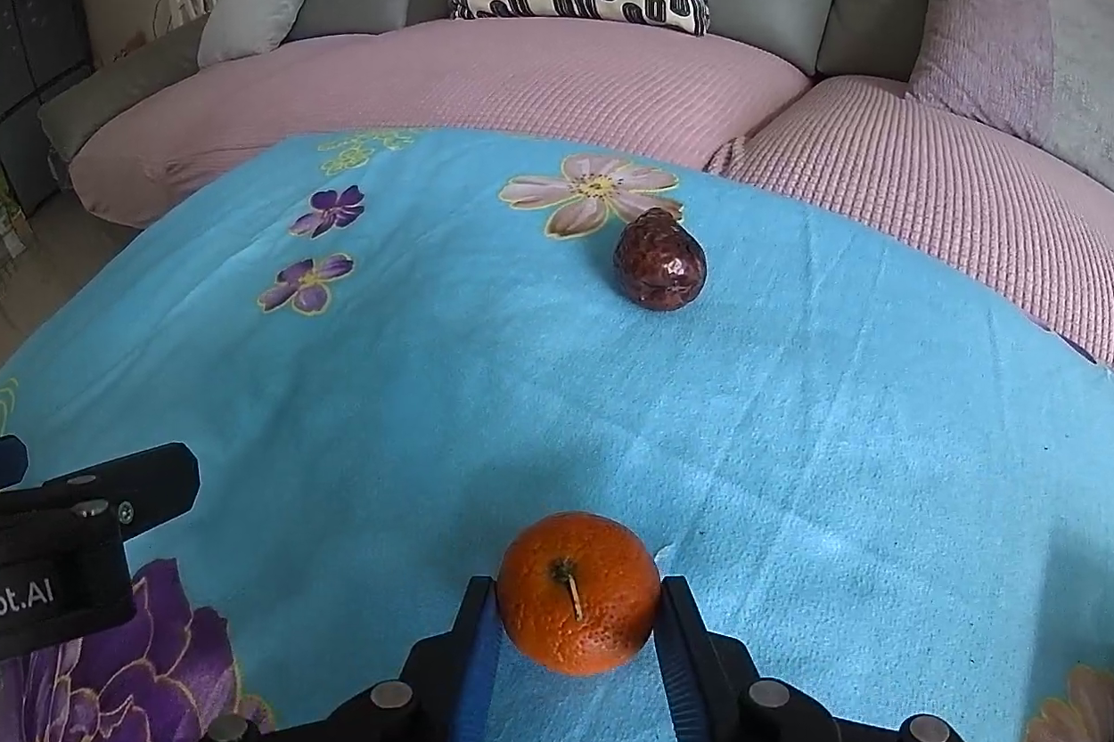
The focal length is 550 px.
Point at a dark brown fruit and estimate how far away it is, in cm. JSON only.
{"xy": [661, 267], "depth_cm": 17.7}
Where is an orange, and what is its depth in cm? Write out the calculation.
Position in the image: (577, 585)
Opposite edges: (499, 572), (654, 614)
Size in pixels = sqrt((654 - 499)^2 + (614 - 572)^2) = 161 px
Real size ≈ 3.4 cm
Depth = focal length * real size / size in pixels = 550 * 3.4 / 161 = 11.6 cm
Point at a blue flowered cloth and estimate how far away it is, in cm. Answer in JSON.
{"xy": [398, 360], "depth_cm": 18.3}
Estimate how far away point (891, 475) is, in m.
0.149
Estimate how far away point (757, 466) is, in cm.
15.4
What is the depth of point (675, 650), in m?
0.098
